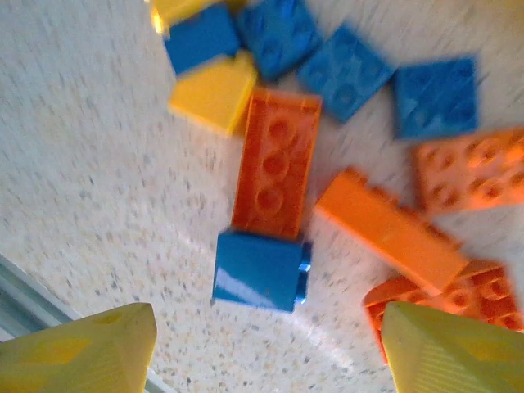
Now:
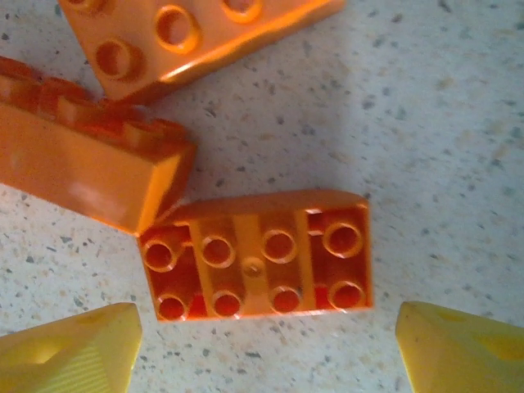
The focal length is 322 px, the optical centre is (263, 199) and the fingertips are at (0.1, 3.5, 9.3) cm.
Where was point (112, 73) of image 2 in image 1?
[437, 200]
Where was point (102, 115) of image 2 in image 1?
[424, 222]
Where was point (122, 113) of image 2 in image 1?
[430, 222]
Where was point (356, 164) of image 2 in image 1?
out of view
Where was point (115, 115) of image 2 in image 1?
[429, 223]
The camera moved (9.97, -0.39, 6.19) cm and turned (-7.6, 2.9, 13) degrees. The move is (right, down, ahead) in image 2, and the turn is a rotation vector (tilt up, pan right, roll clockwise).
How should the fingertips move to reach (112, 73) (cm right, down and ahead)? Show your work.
Match in image 1: (437, 200)
Lens distortion: small
Corrected for the turn = (437, 200) rotated by (7.6, -2.9, -13) degrees = (410, 121)
Disparity in x = 410 - 112 = 298 px
Pixels from centre = 410 - 263 = 147 px
Depth = (focal length × move right - pixels from centre × move ahead) / disparity = (322 × 9.97 - 147 × 6.19) / 298 = (3210.34 - 909.93) / 298 = 2300.41 / 298 = 7.7 cm
Right of the camera = (x - centre x) × depth / focal length = (112 - 263) × 7.7 / 322 = -3.6 cm
Down from the camera = (y - centre y) × depth / focal length = (73 - 199) × 7.7 / 322 = -3.0 cm
Offset = (right, down, depth) - fingertips = (-3.6, -3.0, 7.7) - (0.1, 3.5, 9.3) = (-3.7, -6.5, -1.6) cm
If I closed now, would that point be between the fingertips? no
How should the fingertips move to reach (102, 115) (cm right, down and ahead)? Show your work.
Match in image 1: (424, 222)
Lens distortion: small
Corrected for the turn = (424, 222) rotated by (7.6, -2.9, -13) degrees = (401, 145)
Disparity in x = 401 - 102 = 299 px
Pixels from centre = 401 - 263 = 138 px
Depth = (focal length × move right - pixels from centre × move ahead) / disparity = (322 × 9.97 - 138 × 6.19) / 299 = (3210.34 - 854.22) / 299 = 2356.12 / 299 = 7.9 cm
Right of the camera = (x - centre x) × depth / focal length = (102 - 263) × 7.9 / 322 = -4.0 cm
Down from the camera = (y - centre y) × depth / focal length = (115 - 199) × 7.9 / 322 = -2.1 cm
Offset = (right, down, depth) - fingertips = (-4.0, -2.1, 7.9) - (0.1, 3.5, 9.3) = (-4.1, -5.6, -1.4) cm
If I closed now, would that point be between the fingertips? no
